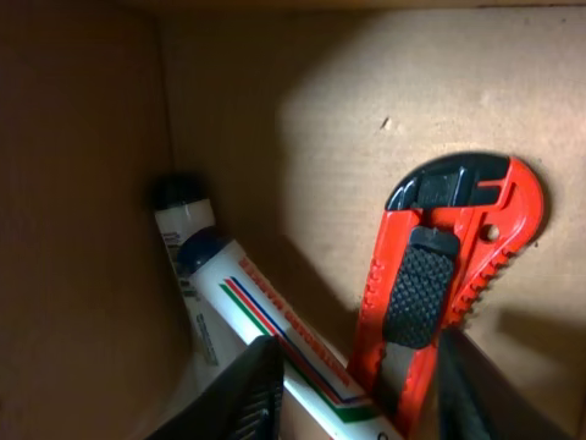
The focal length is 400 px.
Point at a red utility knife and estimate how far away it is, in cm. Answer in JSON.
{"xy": [463, 214], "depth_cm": 10.5}
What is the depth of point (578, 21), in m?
0.093
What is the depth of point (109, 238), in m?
0.104
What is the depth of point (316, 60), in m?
0.108
